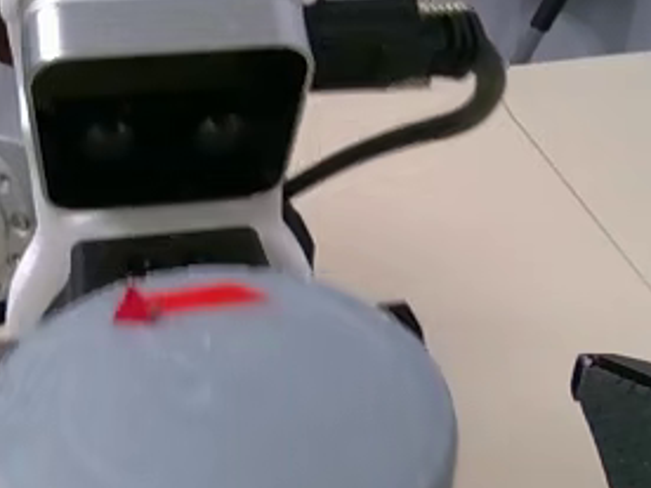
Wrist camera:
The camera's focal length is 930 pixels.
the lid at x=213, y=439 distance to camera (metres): 0.080
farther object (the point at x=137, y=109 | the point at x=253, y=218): point at x=253, y=218
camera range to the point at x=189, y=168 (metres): 0.154
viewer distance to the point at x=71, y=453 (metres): 0.080
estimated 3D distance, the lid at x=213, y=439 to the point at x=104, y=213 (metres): 0.088
